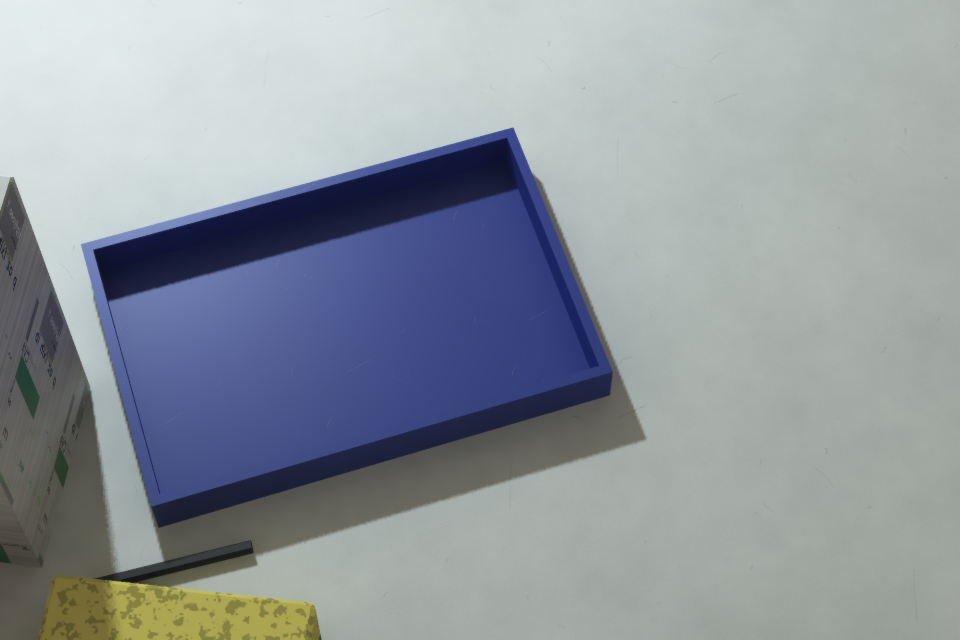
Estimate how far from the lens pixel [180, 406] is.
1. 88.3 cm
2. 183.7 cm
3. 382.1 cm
1
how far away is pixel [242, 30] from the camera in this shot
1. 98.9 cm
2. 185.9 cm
1
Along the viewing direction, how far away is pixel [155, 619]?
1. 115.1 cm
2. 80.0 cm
2
